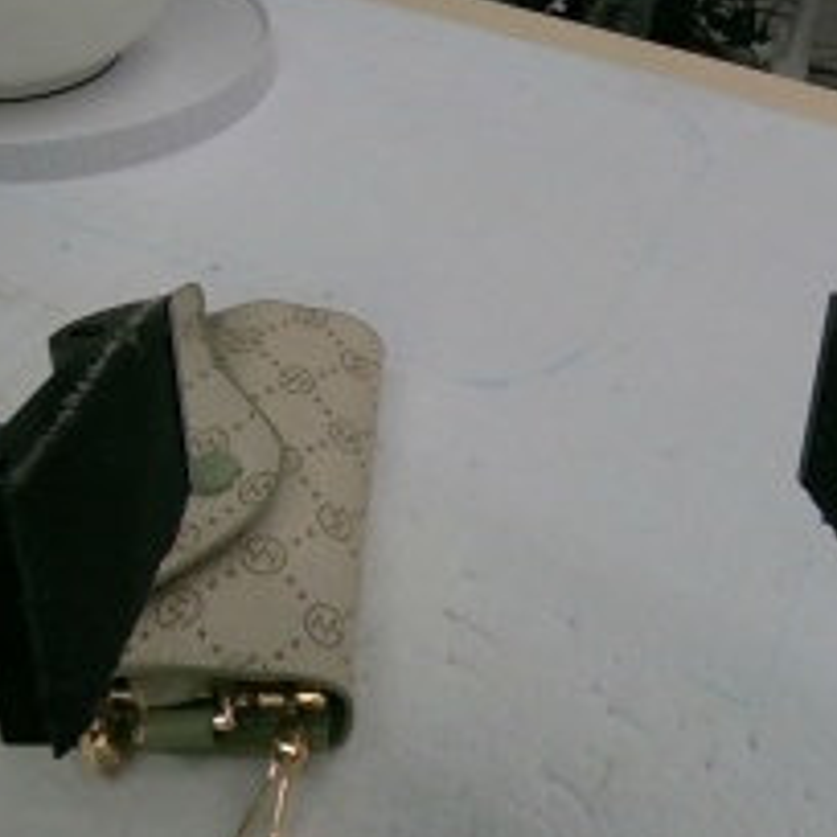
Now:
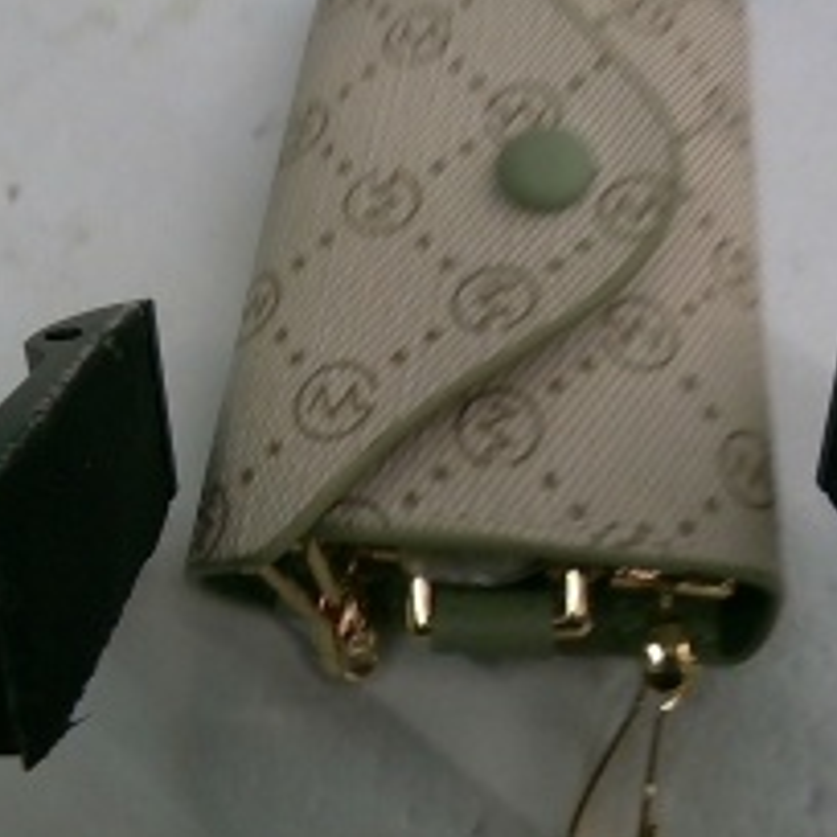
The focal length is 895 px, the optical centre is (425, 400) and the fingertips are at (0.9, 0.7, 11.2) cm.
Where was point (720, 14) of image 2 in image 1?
[347, 380]
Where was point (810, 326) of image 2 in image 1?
[417, 553]
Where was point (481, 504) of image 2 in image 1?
[164, 648]
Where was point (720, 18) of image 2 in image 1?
[347, 382]
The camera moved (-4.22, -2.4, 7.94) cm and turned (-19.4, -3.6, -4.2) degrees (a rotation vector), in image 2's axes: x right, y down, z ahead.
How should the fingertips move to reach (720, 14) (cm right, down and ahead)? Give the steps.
In image 1: (347, 380)
Lens distortion: small
Without the rotation = (347, 380) rotated by (19.4, 3.6, 4.2) degrees = (414, 59)
Disparity in x = 414 - 720 = -306 px
Pixels from centre = 414 - 425 = -11 px
Depth = (focal length * move right - pixels from centre * move ahead) / disparity = (895 * (-4.22) - (-11) * 7.94) / (-306) = (-3776.9 - (-87.34)) / (-306) = -3689.56 / (-306) = 12.1 cm
Right of the camera = (x - centre x) * depth / focal length = (720 - 425) * 12.1 / 895 = 4.0 cm
Down from the camera = (y - centre y) * depth / focal length = (14 - 400) * 12.1 / 895 = -5.2 cm
Offset = (right, down, depth) - fingertips = (4.0, -5.2, 12.1) - (0.9, 0.7, 11.2) = (3.1, -5.9, 0.9) cm
Between the fingers? no
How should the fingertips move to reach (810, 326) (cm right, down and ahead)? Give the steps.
In image 1: (417, 553)
Lens distortion: small
Without the rotation = (417, 553) rotated by (19.4, 3.6, 4.2) degrees = (474, 248)
Disparity in x = 474 - 810 = -336 px
Pixels from centre = 474 - 425 = 49 px
Depth = (focal length * move right - pixels from centre * move ahead) / disparity = (895 * (-4.22) - 49 * 7.94) / (-336) = (-3776.9 - 389.06) / (-336) = -4165.96 / (-336) = 12.4 cm
Right of the camera = (x - centre x) * depth / focal length = (810 - 425) * 12.4 / 895 = 5.3 cm
Down from the camera = (y - centre y) * depth / focal length = (326 - 400) * 12.4 / 895 = -1.0 cm
Offset = (right, down, depth) - fingertips = (5.3, -1.0, 12.4) - (0.9, 0.7, 11.2) = (4.4, -1.7, 1.2) cm
Between the fingers? no
